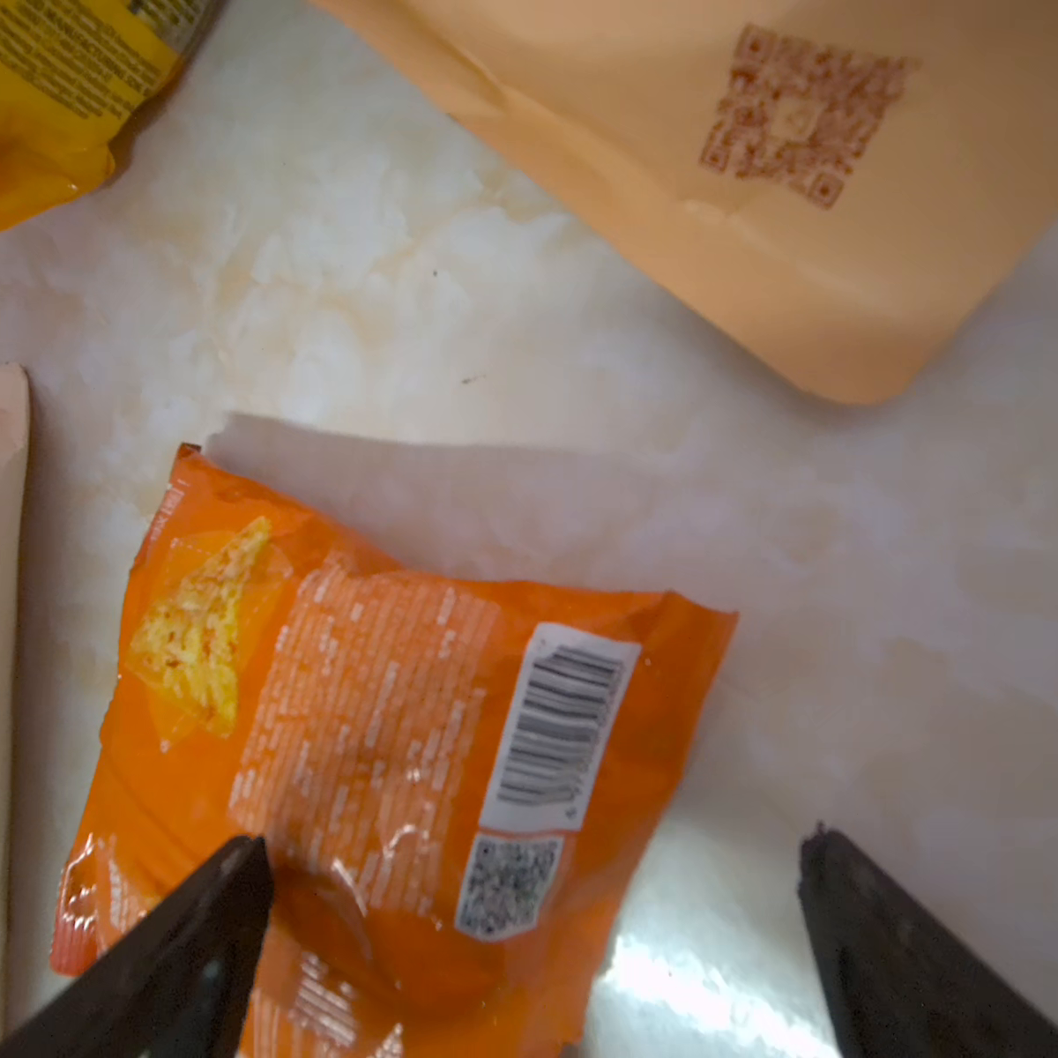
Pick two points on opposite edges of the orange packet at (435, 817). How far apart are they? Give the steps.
Actual size ≈ 10.9 cm
Opposite edges: (107, 717), (630, 877)
Apparent size = √((630 − 107)² + (877 − 717)²) = 547 px
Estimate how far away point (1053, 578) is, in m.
0.090
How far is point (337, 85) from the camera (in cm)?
15.0
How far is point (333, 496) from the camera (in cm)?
14.6
